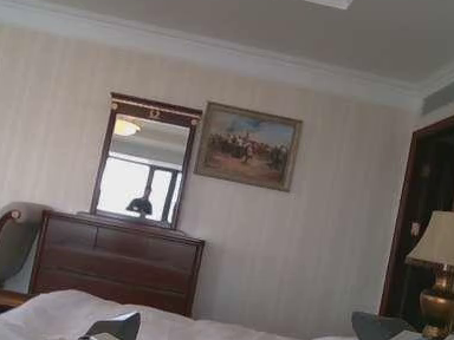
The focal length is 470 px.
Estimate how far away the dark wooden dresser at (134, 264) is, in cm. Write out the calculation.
Actual span ≈ 109.8 cm
Opposite edges: (36, 250), (198, 274)
Span in the image = √((198 − 36)² + (274 − 250)²) = 164 px
Depth = focal length × actual span / span in the image = 470 × 109.8 / 164 = 314.7 cm
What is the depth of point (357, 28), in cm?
303.5
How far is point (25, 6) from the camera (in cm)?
355.1
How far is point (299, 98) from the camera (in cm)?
372.3
